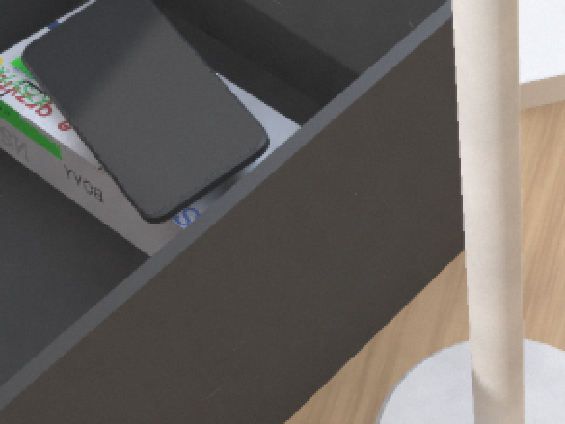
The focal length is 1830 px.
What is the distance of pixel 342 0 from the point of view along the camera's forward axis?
921 millimetres

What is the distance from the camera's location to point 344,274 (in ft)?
2.806

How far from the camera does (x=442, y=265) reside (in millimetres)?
930

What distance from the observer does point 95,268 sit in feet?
3.132

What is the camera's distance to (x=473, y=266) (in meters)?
0.736

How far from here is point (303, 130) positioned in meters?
0.775

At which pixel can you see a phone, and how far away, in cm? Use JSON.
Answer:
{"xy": [145, 103], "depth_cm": 93.4}
